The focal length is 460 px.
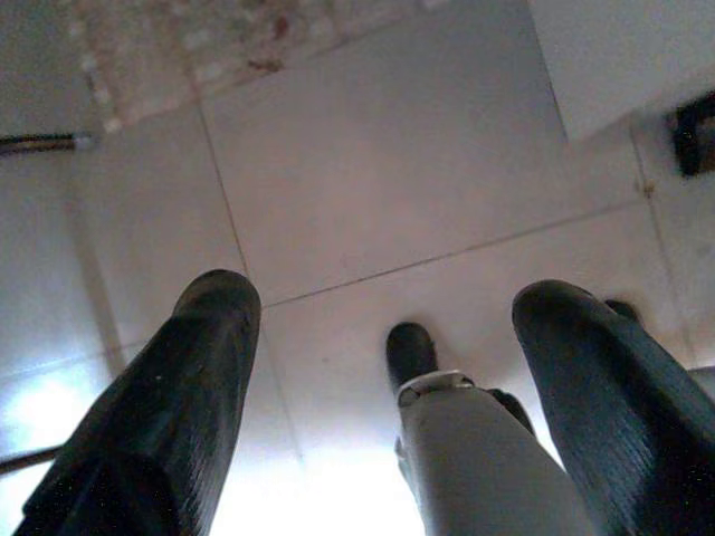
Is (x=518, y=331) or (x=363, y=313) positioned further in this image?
(x=363, y=313)

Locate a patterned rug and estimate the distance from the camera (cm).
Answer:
(225, 44), 64.3 cm

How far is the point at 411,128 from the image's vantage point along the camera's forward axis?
2.067 feet

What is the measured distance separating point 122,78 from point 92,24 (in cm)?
8.9

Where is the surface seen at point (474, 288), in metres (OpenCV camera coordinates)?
(0.157, 0.030, 0.629)

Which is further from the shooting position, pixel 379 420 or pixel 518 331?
pixel 379 420

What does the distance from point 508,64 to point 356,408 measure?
0.523 m

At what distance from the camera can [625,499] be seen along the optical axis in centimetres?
6.7

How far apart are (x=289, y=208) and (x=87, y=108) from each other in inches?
12.96

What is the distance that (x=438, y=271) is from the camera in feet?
2.069

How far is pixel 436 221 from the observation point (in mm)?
629

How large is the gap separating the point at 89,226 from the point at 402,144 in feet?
1.532

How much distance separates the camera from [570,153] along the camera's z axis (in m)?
0.620

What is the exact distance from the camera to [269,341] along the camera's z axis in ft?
2.121

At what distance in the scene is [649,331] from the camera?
0.621 meters

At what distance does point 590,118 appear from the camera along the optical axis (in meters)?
0.548

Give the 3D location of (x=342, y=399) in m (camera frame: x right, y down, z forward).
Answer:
(-0.026, 0.187, 0.644)
